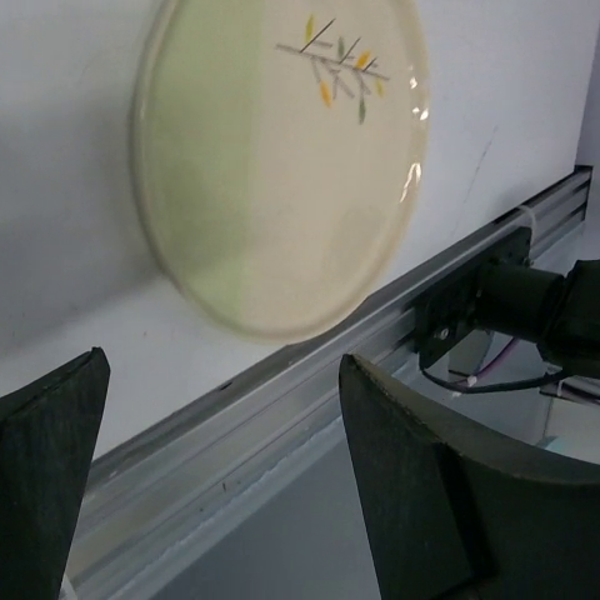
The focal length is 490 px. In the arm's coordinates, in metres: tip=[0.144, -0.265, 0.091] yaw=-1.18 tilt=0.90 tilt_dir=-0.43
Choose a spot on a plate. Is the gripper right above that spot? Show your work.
Plate: at (280, 128)
Going straight down, the gripper lands at: (95, 298)
Gap right in the picture ≈ 0.105 m
Gap up in the picture ≈ 0.070 m
Picture right, in the arm's axes = (cos(yaw), sin(yaw)) = (cos(-1.18), sin(-1.18)) = (0.381, -0.925)
Picture up, in the arm's axes = (-sin(yaw), cos(yaw)) = (0.925, 0.381)
Move = gap right * picture right + gap up * picture up = 0.105 * (0.381, -0.925) + 0.070 * (0.925, 0.381) = (0.105, -0.070) m
Goal = tip + move = (0.144, -0.265) + (0.105, -0.070) = (0.249, -0.335) m
Distance to move = sqrt(0.105^2 + (-0.070)^2) = 0.126 m
Lined up (within 0.02 m)? 0.126 >= 0.02, so no
